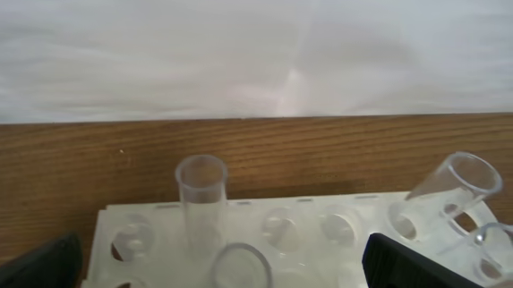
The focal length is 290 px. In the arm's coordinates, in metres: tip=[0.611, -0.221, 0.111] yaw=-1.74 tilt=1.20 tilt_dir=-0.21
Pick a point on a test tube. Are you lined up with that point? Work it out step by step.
Test tube: pixel (205, 234)
Where the gripper would land, going straight down: (216, 276)
Error right in the image: about -0.006 m
Error up in the image: about 0.015 m
Image right, in the arm's axes = (cos(yaw), sin(yaw)) = (cos(-1.74), sin(-1.74)) = (-0.168, -0.986)
Image up, in the arm's axes = (-sin(yaw), cos(yaw)) = (0.986, -0.168)
Move = error right * image right + error up * image up = -0.006 * (-0.168, -0.986) + 0.015 * (0.986, -0.168) = (0.016, 0.003) m
New position = tip + move = (0.611, -0.221) + (0.016, 0.003) = (0.627, -0.218) m
Distance to move = sqrt(0.016^2 + 0.003^2) = 0.016 m
Lined up (within 0.02 m)? 0.016 < 0.02, so yes
